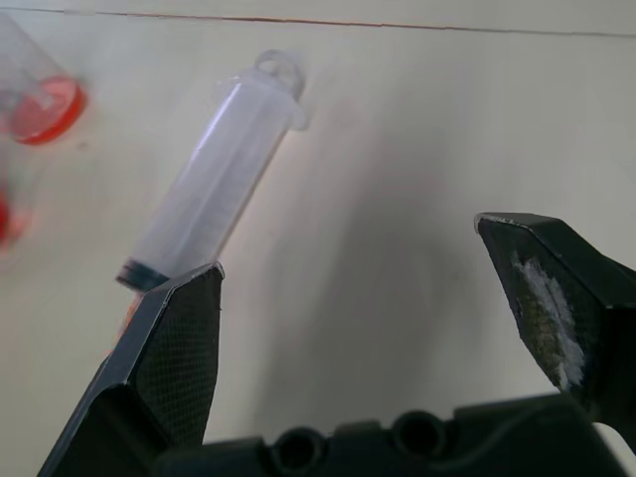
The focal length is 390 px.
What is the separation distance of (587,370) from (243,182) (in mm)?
174

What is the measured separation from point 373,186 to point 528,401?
0.155 metres

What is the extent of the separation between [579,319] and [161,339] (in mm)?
71

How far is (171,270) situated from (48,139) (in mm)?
159

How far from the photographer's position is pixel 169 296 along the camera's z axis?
0.246 ft

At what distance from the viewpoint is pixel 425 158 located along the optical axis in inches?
7.80

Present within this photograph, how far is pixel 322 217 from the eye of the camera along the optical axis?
194 mm

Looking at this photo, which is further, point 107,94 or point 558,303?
point 107,94

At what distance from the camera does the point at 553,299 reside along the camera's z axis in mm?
70

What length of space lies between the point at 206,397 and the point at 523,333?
0.068m

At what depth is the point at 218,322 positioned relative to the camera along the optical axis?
99mm

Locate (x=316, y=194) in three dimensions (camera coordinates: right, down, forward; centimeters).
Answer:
(0.2, -2.3, 20.0)

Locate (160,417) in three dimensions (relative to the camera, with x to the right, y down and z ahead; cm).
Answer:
(-2.5, 2.9, 6.4)

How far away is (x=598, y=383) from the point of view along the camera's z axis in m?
0.062

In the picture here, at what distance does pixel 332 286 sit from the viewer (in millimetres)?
177

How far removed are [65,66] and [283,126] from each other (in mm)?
193

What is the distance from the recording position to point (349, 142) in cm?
21.1

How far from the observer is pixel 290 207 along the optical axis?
199mm

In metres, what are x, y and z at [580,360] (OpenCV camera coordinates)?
(0.045, 0.020, 0.065)

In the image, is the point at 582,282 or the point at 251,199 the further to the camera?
the point at 251,199
